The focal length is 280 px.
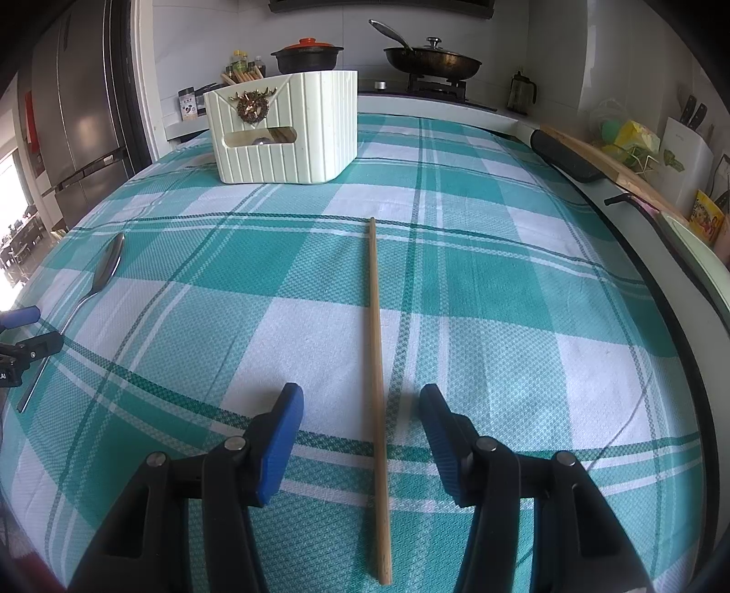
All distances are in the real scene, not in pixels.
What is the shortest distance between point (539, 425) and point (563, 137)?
1.720 feet

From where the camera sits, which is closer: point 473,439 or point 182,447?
point 473,439

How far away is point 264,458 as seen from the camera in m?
0.068

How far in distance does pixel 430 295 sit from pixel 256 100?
250 mm

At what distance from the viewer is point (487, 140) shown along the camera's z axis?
1.535ft

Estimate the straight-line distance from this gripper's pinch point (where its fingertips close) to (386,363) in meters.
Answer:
0.019

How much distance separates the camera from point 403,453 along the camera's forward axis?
10.7cm

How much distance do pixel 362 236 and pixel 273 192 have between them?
0.424ft

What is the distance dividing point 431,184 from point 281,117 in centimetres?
17.4

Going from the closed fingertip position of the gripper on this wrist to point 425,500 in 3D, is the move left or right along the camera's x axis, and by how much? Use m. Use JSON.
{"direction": "right", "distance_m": 0.025}

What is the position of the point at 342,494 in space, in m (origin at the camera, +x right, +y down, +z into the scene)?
(-0.007, 0.071, 0.095)

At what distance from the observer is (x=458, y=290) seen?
0.552 feet

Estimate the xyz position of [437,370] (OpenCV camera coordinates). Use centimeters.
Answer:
(3.8, 2.7, 13.3)

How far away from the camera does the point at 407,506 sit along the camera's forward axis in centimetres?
9.1

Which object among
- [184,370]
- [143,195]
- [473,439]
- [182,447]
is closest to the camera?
[473,439]

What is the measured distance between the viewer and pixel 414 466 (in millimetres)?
103

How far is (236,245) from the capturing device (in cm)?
20.2

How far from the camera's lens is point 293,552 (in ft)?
0.254

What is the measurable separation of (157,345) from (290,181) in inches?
8.60

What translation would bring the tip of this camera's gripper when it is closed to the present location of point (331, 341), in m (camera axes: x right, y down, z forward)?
(-0.016, -0.023, 0.015)

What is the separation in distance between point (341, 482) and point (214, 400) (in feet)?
0.235

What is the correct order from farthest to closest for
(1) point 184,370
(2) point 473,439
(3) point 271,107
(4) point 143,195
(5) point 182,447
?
1. (4) point 143,195
2. (3) point 271,107
3. (1) point 184,370
4. (5) point 182,447
5. (2) point 473,439

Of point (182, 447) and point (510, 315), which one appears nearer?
point (182, 447)

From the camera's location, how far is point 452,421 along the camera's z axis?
3.40 inches

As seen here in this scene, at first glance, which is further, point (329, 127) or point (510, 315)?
point (329, 127)

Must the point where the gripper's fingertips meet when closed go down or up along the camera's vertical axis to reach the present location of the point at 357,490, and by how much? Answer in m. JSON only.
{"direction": "down", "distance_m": 0.033}

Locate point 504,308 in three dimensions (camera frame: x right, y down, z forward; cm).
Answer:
(9.0, -0.4, 15.8)
